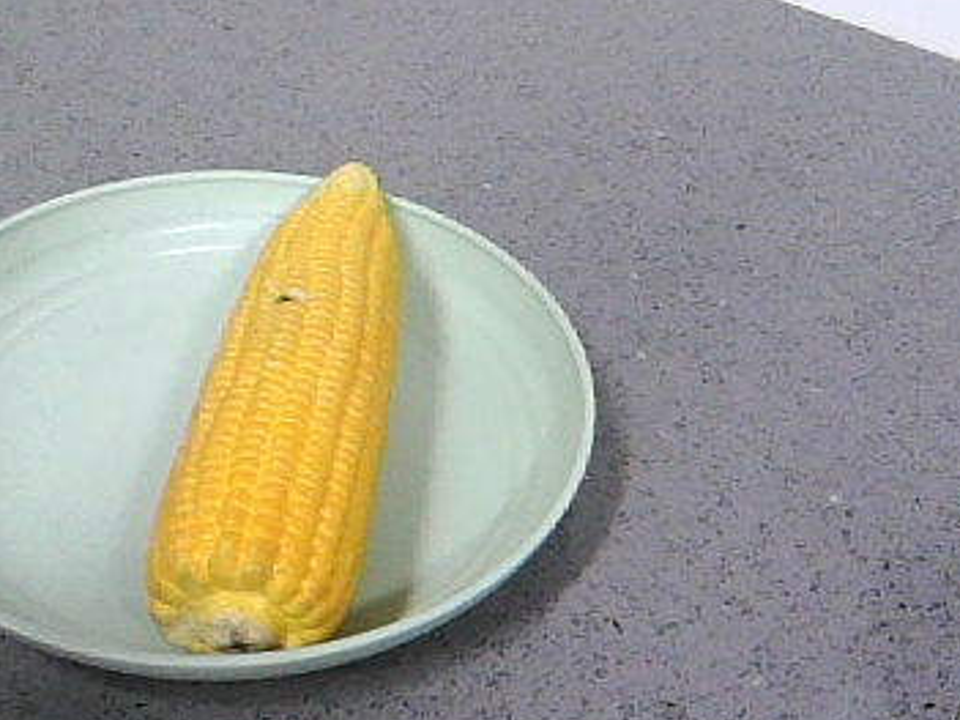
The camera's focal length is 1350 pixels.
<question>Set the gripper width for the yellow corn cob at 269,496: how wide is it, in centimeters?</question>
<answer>Approximately 4.7 centimeters.</answer>
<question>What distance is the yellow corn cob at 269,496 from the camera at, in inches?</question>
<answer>It's 12.3 inches away.</answer>
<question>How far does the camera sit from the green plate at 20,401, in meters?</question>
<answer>0.378 meters from the camera.</answer>
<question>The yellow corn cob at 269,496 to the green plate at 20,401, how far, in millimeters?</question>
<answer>About 109 millimeters, straight-line.</answer>
